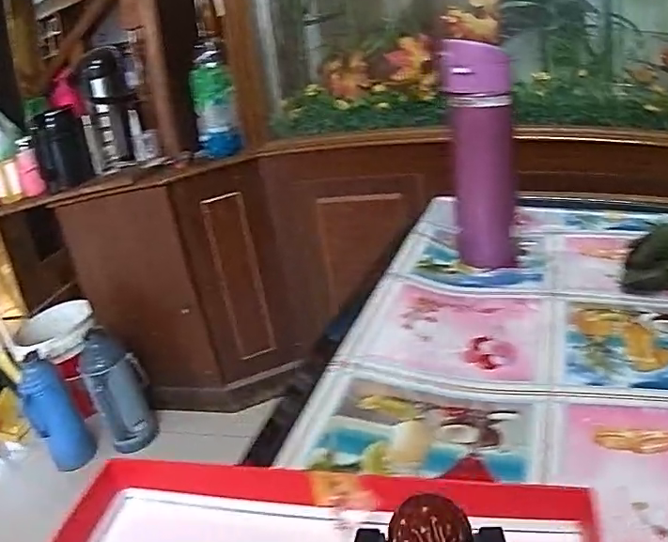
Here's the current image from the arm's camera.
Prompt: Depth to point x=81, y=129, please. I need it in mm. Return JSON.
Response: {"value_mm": 1549}

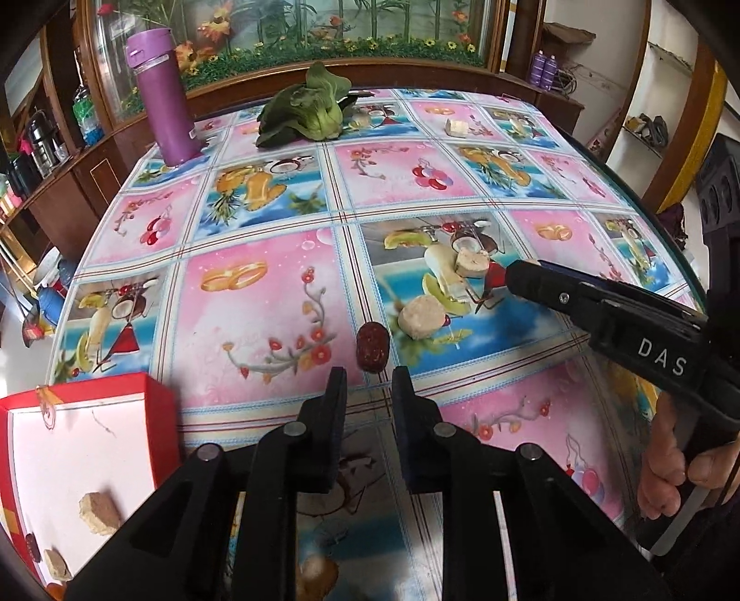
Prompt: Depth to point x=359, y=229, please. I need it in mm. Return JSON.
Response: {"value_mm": 216}

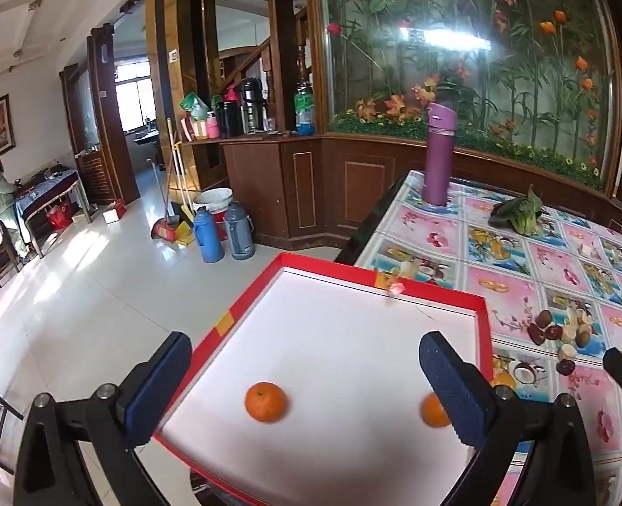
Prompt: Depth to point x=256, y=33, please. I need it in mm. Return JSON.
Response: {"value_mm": 3262}

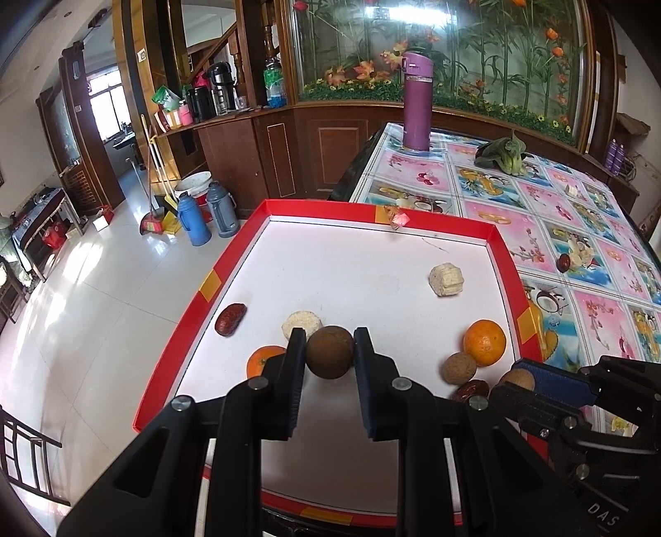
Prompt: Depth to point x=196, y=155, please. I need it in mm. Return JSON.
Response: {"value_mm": 1697}

